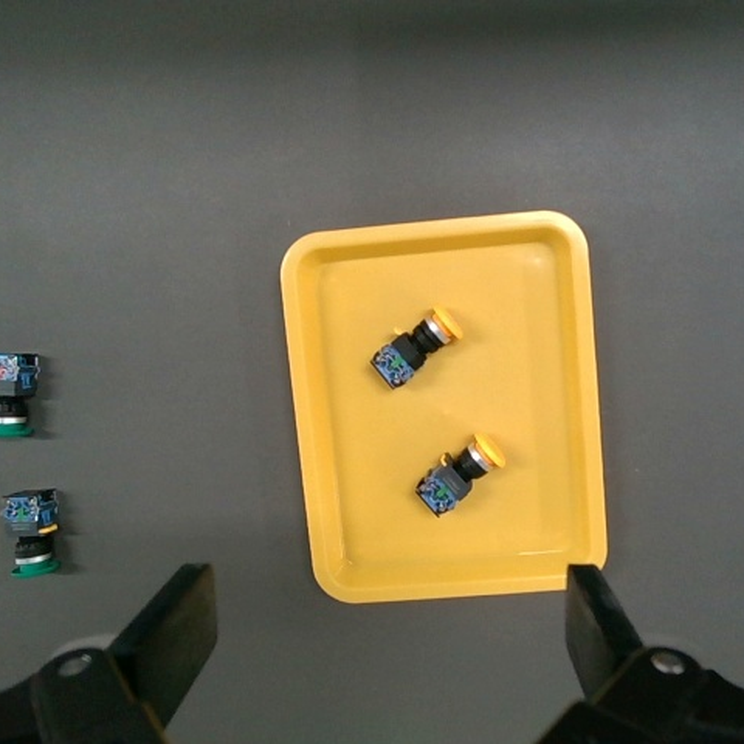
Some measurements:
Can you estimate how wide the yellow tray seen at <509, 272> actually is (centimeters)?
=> Best guess: 26.6 centimeters.
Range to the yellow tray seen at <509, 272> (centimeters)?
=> Its depth is about 53.8 centimeters.
